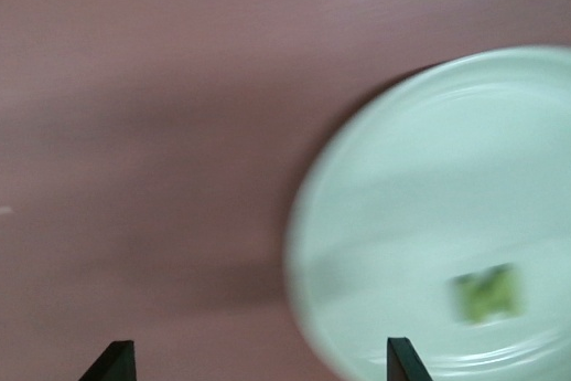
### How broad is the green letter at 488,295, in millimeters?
36

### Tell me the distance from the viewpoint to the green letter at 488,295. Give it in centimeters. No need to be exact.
24

